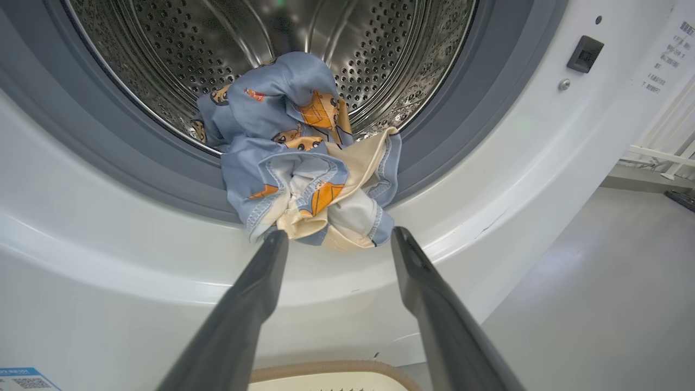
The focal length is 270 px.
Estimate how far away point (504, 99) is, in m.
0.182
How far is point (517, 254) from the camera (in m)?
0.272
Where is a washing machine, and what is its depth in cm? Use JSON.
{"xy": [488, 179], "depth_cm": 22.5}
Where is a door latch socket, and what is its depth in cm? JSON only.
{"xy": [583, 54], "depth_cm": 17.6}
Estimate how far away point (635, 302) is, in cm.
63.1
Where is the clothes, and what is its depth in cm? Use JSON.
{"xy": [301, 158], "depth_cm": 17.1}
